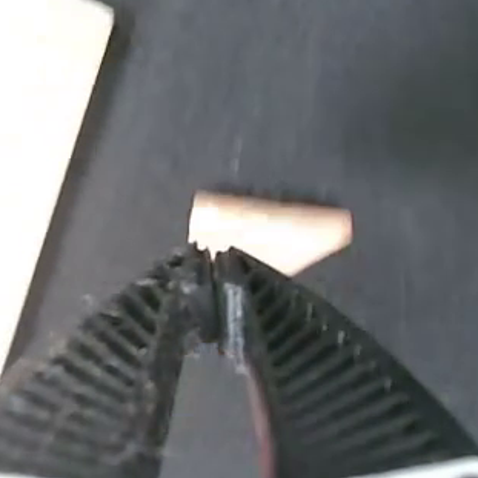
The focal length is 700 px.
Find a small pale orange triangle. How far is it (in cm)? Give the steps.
Position in the image: (271, 226)
Edge pixels: (190, 225), (348, 245)
Size in pixels = √((348 - 190)² + (245 - 225)²) = 159 px
Real size ≈ 3.6 cm
Depth = focal length · real size / size in pixels = 700 · 3.6 / 159 = 15.8 cm
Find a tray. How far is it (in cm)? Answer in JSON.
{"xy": [6, 105], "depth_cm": 13.8}
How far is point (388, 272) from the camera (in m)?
0.159
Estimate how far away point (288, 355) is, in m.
0.099
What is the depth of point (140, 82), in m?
0.137
